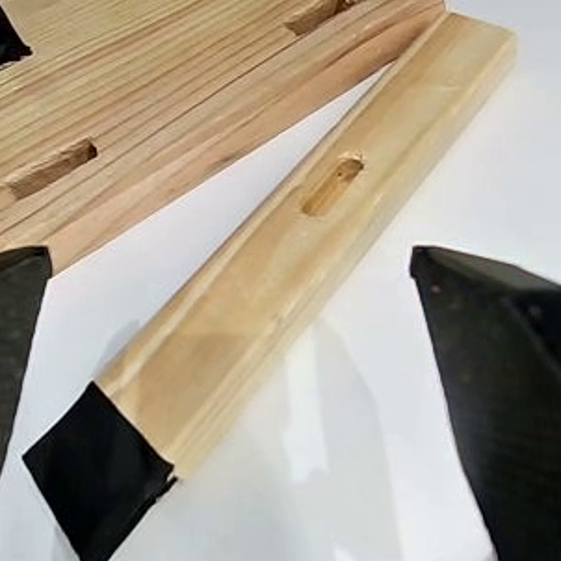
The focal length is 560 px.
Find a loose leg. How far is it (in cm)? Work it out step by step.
Pixel: (301, 249)
Endpoints: (58, 517), (509, 34)
Apparent span = √((509 - 58)² + (517 - 34)²) = 661 px
Physical span ≈ 22.3 cm
Distance from the camera = focal length × physical span / apparent span = 560 × 22.3 / 661 = 18.9 cm
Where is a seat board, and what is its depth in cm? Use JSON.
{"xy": [169, 64], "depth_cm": 23.5}
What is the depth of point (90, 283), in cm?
19.8
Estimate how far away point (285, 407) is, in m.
0.164
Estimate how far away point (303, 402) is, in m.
0.164
